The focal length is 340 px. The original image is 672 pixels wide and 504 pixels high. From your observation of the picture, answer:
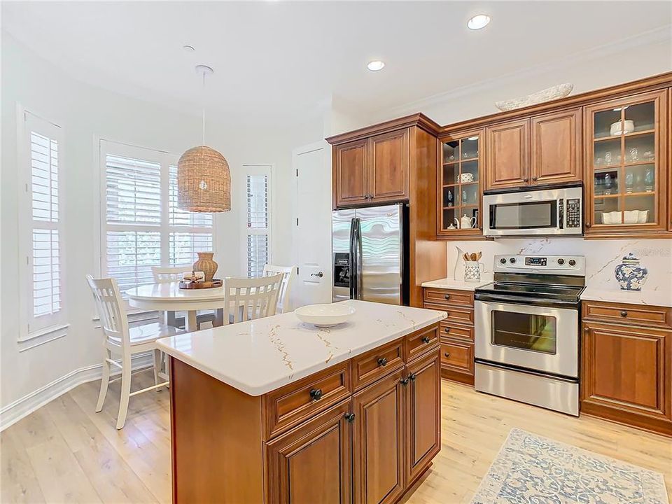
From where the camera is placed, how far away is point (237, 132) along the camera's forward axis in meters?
4.65

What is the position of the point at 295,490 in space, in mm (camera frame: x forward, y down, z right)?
(1105, 770, -130)

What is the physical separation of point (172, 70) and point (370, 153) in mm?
2007

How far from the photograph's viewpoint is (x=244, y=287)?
2576 millimetres

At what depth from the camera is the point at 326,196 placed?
13.0ft

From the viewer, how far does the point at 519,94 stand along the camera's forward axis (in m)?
3.32

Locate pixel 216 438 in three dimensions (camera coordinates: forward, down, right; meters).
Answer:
(1.21, 0.66, -0.42)

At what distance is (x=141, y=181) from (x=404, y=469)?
380 cm

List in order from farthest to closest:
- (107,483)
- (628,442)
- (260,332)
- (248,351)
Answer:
1. (628,442)
2. (107,483)
3. (260,332)
4. (248,351)

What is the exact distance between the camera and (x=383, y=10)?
7.75 ft

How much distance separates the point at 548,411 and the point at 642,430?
56 cm

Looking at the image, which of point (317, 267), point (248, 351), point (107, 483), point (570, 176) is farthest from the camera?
point (317, 267)

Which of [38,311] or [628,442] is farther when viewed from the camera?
[38,311]

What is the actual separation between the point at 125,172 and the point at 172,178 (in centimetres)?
51

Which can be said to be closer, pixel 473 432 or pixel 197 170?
pixel 473 432

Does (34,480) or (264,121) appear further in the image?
(264,121)

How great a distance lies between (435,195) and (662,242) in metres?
1.83

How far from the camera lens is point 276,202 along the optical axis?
4688 millimetres

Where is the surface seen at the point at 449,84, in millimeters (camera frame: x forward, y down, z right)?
(3498, -1713, 1155)

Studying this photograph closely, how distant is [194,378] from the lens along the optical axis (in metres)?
1.31

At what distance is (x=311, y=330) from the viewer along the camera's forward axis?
5.25 feet

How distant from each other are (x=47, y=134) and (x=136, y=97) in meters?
1.05

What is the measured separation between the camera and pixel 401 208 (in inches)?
127
